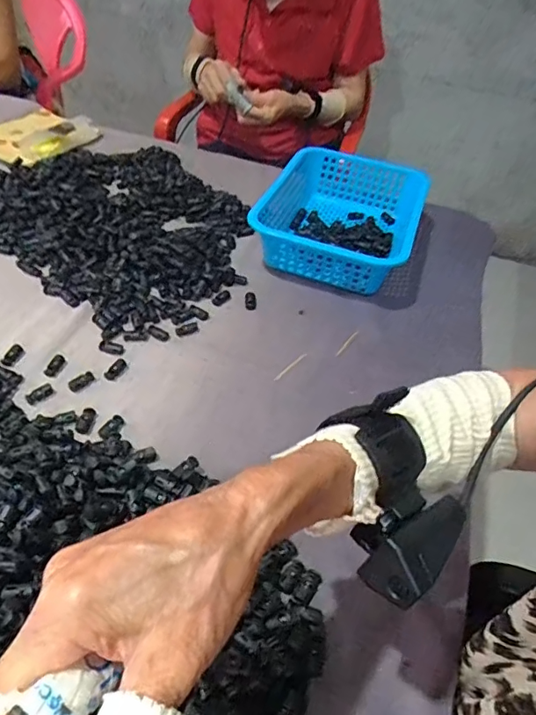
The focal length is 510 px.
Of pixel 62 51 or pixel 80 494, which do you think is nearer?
pixel 80 494

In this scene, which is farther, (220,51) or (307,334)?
(220,51)

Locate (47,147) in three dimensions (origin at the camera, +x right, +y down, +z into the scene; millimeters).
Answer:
(-399, -382, 917)

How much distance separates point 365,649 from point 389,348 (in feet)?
1.212

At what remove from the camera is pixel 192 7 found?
114.4 cm

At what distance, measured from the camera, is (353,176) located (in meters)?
0.862

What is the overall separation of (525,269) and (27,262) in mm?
1653

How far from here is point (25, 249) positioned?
0.708 meters

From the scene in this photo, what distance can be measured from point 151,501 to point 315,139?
95.7 centimetres

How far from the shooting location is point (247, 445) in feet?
1.673

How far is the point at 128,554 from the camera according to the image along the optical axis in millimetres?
184

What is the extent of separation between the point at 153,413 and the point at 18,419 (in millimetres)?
132

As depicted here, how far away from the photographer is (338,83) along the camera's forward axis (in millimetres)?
1078

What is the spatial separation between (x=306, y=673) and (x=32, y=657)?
264mm

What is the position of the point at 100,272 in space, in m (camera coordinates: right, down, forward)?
(-0.225, -0.114, 0.678)

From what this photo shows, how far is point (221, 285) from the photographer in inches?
27.29

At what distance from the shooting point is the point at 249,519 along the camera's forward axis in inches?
8.07

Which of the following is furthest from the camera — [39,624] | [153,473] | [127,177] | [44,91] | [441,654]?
[44,91]

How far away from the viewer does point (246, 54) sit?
1.050 m

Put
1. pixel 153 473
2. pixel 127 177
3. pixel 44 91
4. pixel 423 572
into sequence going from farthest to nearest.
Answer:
pixel 44 91 > pixel 127 177 > pixel 153 473 > pixel 423 572

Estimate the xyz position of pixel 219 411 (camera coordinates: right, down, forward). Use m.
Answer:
(-0.053, 0.058, 0.544)

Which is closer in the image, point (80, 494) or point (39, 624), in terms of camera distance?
point (39, 624)

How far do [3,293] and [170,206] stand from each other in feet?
0.935
